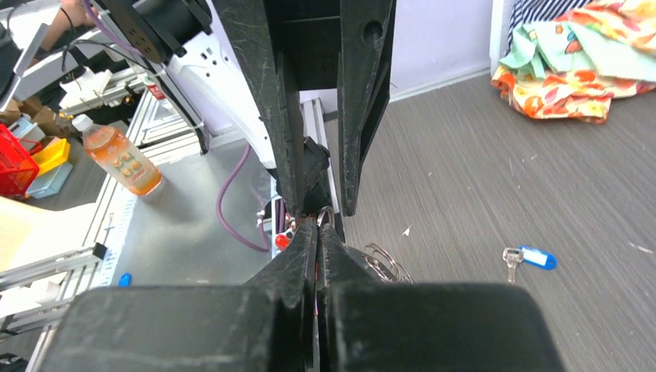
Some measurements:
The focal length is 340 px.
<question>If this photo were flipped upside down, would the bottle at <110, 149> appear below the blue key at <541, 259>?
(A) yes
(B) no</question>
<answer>A</answer>
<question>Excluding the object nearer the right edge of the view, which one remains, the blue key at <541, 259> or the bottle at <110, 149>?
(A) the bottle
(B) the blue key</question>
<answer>A</answer>
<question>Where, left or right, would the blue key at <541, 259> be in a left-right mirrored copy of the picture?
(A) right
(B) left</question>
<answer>B</answer>
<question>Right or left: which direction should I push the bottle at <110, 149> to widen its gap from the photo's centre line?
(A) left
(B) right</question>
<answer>A</answer>
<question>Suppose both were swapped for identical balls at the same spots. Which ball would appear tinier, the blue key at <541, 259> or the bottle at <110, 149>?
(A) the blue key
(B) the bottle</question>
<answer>B</answer>
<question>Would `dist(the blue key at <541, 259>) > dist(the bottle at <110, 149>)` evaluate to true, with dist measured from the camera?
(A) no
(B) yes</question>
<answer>A</answer>
